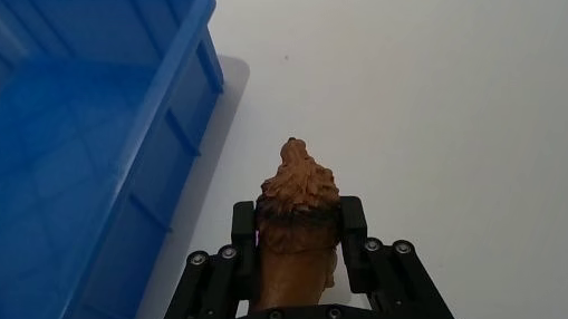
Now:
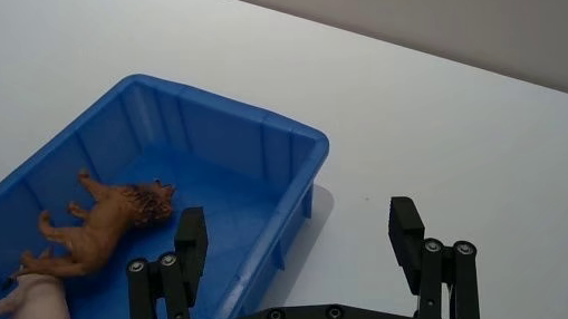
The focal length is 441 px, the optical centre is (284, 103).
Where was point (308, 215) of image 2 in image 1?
[220, 91]
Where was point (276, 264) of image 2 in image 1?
[188, 152]
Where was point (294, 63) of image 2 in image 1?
out of view
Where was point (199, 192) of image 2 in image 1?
[89, 97]
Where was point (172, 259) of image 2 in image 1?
on the gripper
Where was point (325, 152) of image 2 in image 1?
[208, 4]
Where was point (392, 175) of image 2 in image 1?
[311, 26]
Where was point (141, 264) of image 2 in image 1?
on the gripper
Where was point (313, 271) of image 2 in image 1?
[234, 149]
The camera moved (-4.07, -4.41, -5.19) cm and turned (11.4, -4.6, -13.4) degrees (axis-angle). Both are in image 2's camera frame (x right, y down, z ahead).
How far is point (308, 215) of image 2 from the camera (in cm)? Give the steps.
Same point in image 1: (220, 91)
Lens distortion: small
With the camera's turn undone = (220, 91) rotated by (-11.4, 4.6, 13.4) degrees = (249, 168)
Disparity in x = 249 - 308 = -59 px
Pixels from centre = 249 - 284 = -35 px
Depth = (focal length × move right - pixels from centre × move ahead) / disparity = (441 × (-4.07) - (-35) × (-5.19)) / (-59) = (-1794.87 - 181.65) / (-59) = -1976.52 / (-59) = 33.5 cm
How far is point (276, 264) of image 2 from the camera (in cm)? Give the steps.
Same point in image 1: (188, 152)
Lens distortion: small
With the camera's turn undone = (188, 152) rotated by (-11.4, 4.6, 13.4) degrees = (202, 221)
Disparity in x = 202 - 276 = -74 px
Pixels from centre = 202 - 284 = -82 px
Depth = (focal length × move right - pixels from centre × move ahead) / disparity = (441 × (-4.07) - (-82) × (-5.19)) / (-74) = (-1794.87 - 425.58) / (-74) = -2220.45 / (-74) = 30.0 cm
